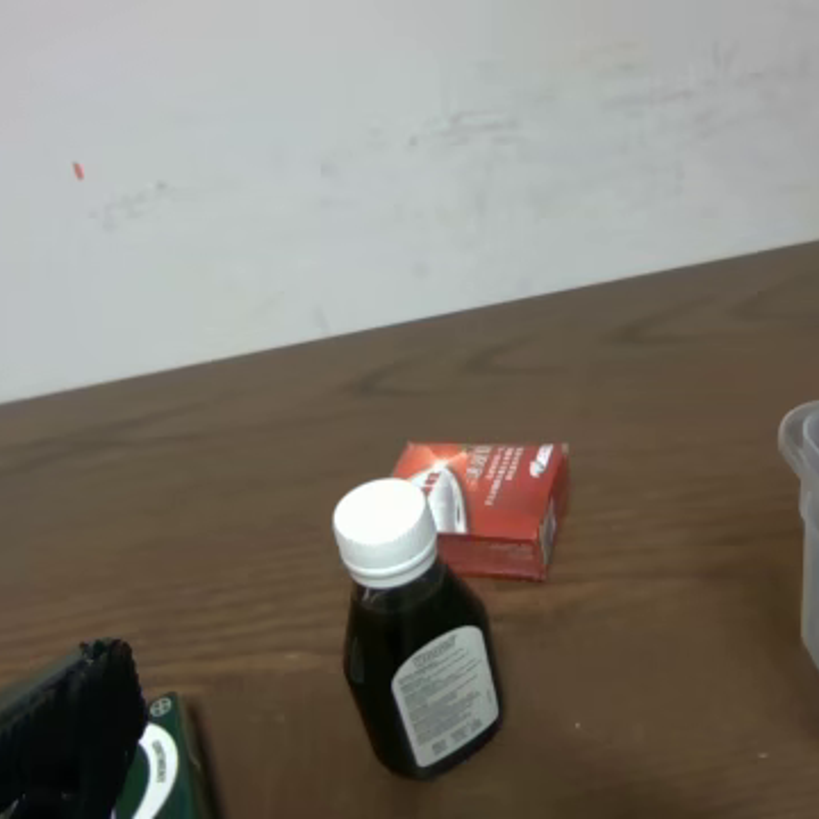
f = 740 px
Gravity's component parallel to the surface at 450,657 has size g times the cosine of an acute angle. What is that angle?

approximately 1 deg

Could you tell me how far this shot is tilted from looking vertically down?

approximately 60 deg

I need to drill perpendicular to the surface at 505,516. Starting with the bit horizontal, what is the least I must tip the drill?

approximately 79 deg

